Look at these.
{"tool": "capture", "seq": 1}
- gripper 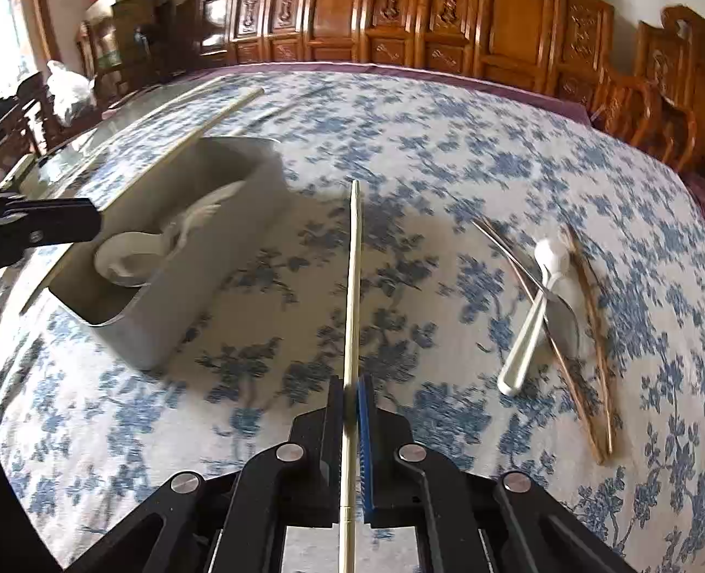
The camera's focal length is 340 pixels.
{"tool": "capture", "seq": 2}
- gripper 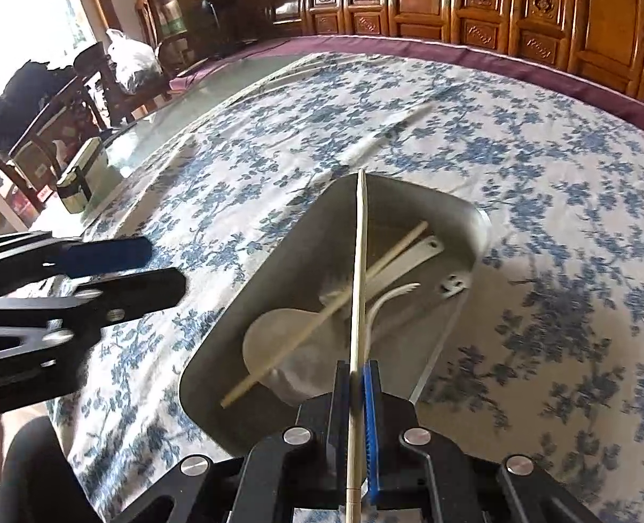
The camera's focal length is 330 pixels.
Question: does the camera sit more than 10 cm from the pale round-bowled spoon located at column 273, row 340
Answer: Yes.

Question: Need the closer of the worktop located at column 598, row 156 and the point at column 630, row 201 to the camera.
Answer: The point at column 630, row 201.

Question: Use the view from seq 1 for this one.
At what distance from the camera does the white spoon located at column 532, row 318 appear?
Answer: About 19.4 cm.

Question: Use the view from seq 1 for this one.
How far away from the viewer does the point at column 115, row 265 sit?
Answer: About 20.8 cm.

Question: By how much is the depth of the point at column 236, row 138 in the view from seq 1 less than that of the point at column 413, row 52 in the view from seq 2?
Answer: 62.2 cm.

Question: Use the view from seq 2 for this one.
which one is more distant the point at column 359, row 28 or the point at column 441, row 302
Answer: The point at column 359, row 28.

